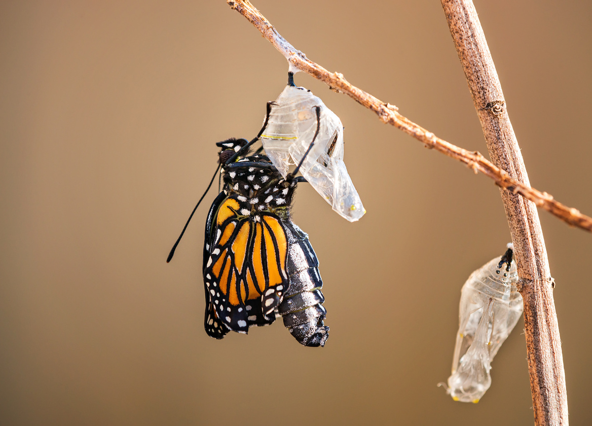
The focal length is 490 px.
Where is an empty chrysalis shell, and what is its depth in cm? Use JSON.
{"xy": [483, 326], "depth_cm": 8.5}
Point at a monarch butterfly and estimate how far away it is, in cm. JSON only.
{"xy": [258, 253], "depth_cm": 7.9}
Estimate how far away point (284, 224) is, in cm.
7.8
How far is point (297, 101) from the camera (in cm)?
6.6
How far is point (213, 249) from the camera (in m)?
0.08
